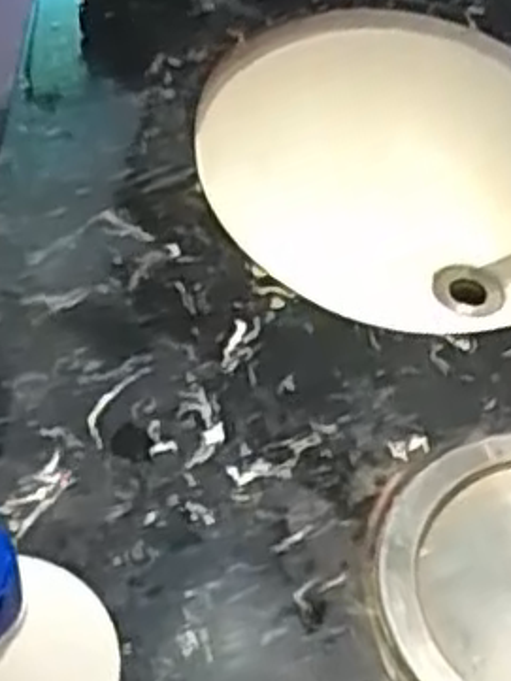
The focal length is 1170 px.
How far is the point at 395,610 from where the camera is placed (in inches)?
23.31

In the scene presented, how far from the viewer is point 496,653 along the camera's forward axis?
584mm

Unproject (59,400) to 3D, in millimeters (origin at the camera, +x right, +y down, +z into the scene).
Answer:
(-112, 34, 677)

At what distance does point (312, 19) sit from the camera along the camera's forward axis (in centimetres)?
97.4

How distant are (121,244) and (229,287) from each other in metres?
0.08

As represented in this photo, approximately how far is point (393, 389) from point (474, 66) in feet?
1.36

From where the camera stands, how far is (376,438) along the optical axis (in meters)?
0.67

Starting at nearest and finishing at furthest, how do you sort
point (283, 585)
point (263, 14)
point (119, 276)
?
point (283, 585) → point (119, 276) → point (263, 14)

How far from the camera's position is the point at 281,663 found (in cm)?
57.2

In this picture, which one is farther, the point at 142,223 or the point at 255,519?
the point at 142,223

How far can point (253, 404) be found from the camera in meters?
0.68

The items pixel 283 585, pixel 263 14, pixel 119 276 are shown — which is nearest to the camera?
pixel 283 585

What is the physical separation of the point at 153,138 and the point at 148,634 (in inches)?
15.06

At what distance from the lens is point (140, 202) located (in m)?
0.79

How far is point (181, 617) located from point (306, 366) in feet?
0.59

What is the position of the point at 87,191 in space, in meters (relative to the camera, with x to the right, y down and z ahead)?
(-0.113, -0.101, 0.795)

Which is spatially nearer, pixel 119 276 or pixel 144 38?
pixel 119 276

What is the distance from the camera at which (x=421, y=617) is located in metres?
0.59

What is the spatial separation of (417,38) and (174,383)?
45.4 cm

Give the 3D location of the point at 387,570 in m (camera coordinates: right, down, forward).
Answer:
(0.069, 0.119, 0.606)

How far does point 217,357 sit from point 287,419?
61mm

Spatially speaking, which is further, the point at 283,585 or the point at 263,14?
the point at 263,14

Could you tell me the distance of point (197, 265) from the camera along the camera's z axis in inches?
29.59
